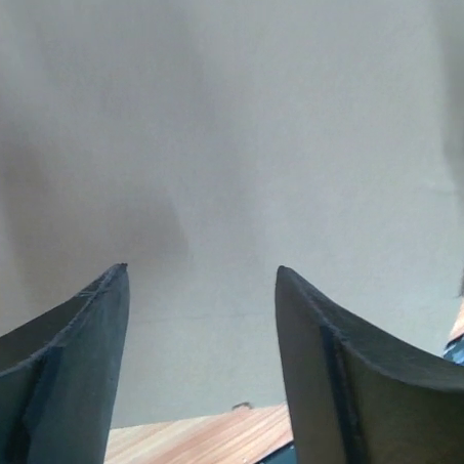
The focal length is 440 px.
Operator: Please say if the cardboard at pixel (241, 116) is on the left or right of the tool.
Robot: Right.
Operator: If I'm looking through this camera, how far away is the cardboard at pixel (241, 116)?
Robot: 0.195m.
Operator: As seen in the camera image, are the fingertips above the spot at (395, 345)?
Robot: Yes.
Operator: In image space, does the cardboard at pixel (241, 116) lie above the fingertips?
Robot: Yes.
